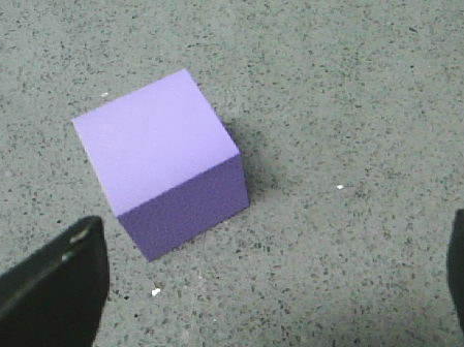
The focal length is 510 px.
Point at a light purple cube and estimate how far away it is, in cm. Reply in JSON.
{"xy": [162, 154], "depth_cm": 23.6}
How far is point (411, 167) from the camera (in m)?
0.295
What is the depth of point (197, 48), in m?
0.351
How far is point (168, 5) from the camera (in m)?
0.374
